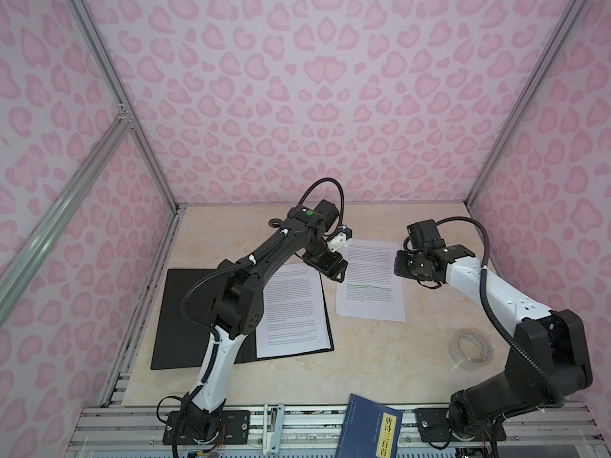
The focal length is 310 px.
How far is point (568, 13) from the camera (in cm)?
76.4
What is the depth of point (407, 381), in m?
0.821
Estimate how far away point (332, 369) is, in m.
0.838
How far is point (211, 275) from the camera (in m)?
0.506
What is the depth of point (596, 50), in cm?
73.8
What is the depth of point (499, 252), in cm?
111.5
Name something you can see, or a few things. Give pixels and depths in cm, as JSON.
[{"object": "clear tape roll", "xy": [464, 353], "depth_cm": 82.5}]
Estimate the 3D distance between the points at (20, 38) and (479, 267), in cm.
99.9
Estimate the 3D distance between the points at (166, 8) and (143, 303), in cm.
83.9
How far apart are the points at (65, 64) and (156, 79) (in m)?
0.216
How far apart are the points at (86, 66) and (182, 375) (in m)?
0.840
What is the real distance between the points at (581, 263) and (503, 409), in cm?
48.8
